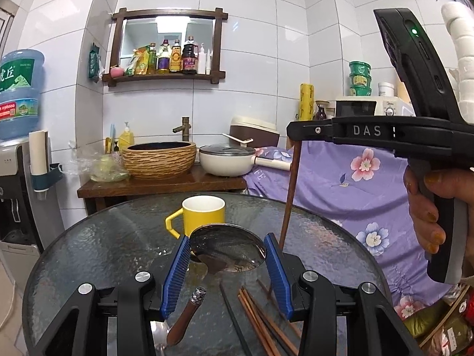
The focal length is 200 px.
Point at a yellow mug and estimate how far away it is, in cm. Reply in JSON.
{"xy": [203, 214], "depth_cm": 36.9}
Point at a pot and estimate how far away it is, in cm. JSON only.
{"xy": [228, 161], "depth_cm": 91.1}
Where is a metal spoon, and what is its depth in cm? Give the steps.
Location: (228, 250)
Edges: (226, 223), (229, 272)
Size in the image = √((229 − 226)² + (272 − 223)²) = 49 px
Real size ≈ 3.7 cm
Depth = focal length × real size / size in the image = 200 × 3.7 / 49 = 15.1 cm
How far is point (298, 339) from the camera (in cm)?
20.7
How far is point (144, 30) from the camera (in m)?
0.96
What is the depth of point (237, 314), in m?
0.26
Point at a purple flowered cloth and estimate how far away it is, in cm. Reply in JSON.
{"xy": [344, 174], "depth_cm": 87.6}
